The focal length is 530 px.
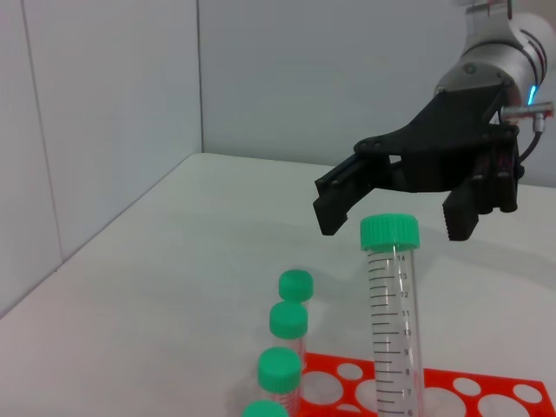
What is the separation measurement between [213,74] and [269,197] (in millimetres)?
232

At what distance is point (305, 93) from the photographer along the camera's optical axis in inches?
30.99

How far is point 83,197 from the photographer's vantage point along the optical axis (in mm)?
548

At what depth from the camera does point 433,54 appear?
0.730 metres

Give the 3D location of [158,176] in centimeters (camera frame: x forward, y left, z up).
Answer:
(71.8, 15.4, 4.6)

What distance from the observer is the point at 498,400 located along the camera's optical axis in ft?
1.241

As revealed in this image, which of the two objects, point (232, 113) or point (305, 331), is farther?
point (232, 113)

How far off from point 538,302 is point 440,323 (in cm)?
11.0

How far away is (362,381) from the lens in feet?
1.068

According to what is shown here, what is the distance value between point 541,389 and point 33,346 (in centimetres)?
36.2

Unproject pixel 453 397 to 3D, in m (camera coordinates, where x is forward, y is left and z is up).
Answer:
(0.333, -0.113, -0.116)

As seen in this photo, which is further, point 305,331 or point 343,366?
point 343,366

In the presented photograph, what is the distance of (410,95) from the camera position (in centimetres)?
76.0

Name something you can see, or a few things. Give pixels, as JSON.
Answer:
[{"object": "tube", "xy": [393, 322]}]

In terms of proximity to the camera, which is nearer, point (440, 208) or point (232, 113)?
point (440, 208)

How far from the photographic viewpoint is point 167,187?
71.2cm

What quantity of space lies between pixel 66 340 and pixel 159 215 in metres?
0.233

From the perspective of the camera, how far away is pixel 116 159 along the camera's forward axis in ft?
1.973
